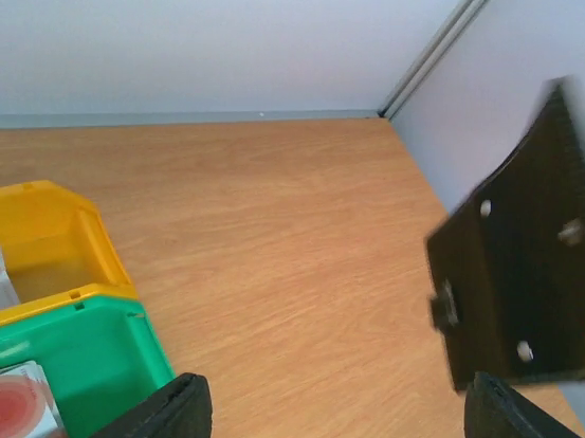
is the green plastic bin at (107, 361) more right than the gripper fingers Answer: No
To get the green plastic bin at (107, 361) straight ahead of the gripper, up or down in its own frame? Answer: Down
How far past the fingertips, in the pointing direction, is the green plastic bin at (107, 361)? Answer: 9.0 in
